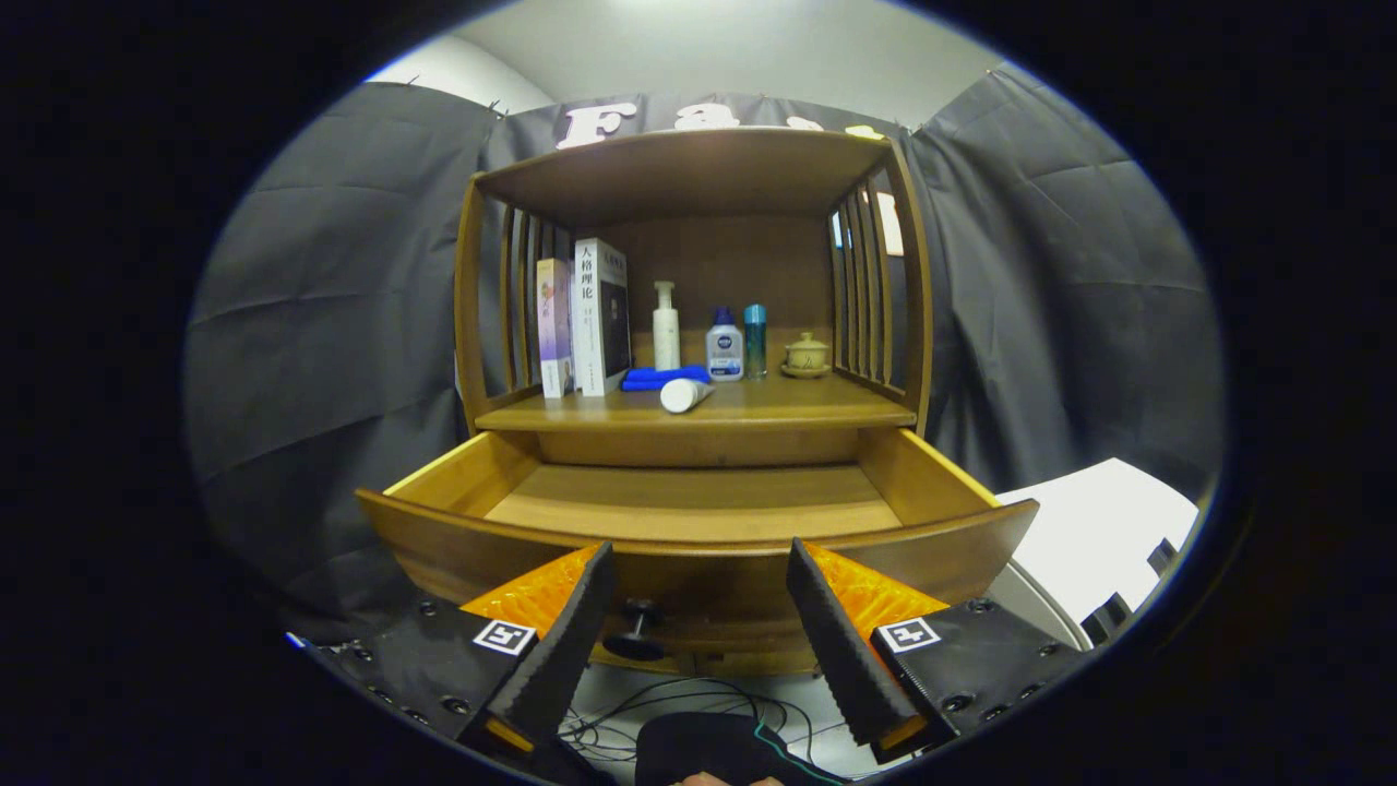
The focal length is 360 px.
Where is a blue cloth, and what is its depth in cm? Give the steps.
Pixel: (642, 378)
Endpoints: (622, 380), (709, 375)
Apparent size = sqrt((709 - 622)^2 + (380 - 375)^2) = 87 px
True size: about 12.9 cm
Depth = focal length * true size / apparent size = 360 * 12.9 / 87 = 53.4 cm
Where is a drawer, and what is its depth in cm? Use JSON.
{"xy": [492, 511], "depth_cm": 34.7}
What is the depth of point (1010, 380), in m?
0.727
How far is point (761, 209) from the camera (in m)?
0.553
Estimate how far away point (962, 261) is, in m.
0.831
